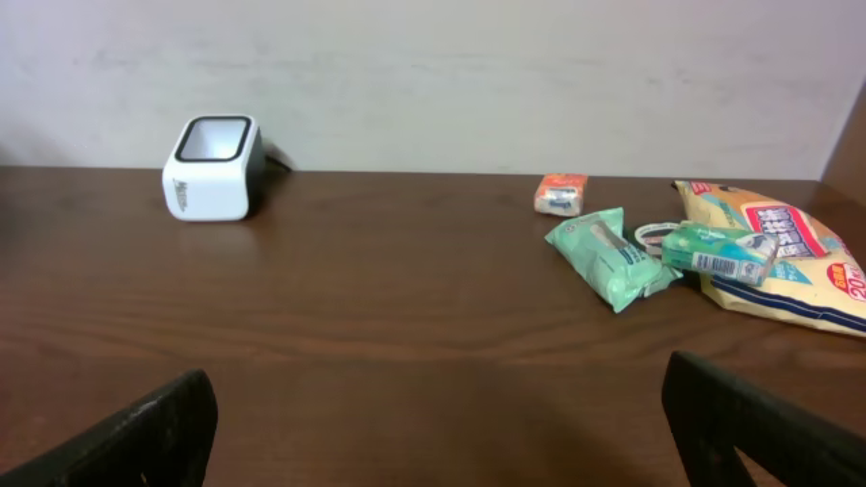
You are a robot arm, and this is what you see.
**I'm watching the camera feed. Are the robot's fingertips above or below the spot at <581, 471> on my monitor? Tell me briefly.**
The robot's fingertips appear above the spot at <581, 471> in the photo.

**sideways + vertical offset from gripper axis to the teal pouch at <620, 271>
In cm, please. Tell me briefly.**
Shift 15.8 centimetres to the right and 10.3 centimetres down.

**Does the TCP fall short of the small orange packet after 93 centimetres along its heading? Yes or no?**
no

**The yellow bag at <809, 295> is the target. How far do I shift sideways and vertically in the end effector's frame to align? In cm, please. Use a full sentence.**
The gripper should go 30.0 centimetres to the right and 11.1 centimetres down.

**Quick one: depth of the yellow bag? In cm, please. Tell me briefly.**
That's 34.4 centimetres.

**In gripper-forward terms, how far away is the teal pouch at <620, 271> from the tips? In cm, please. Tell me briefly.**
25.1 centimetres more.

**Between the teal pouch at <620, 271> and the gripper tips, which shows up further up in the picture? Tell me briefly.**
In the picture, the teal pouch at <620, 271> appears further up.

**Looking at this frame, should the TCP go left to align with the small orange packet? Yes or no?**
no

